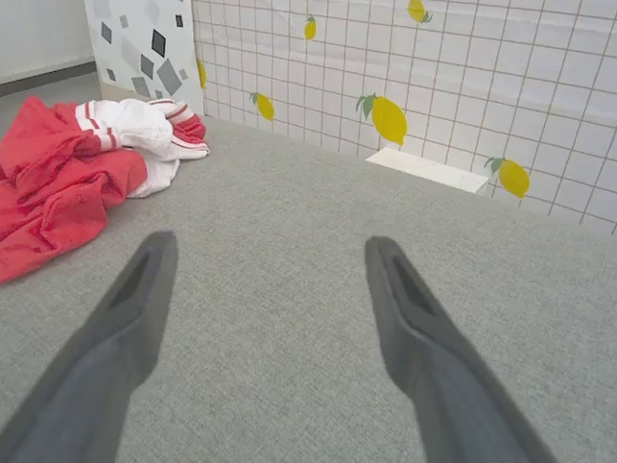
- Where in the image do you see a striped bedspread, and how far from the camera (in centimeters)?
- no striped bedspread visible
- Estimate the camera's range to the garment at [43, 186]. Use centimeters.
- approximately 33.5 cm
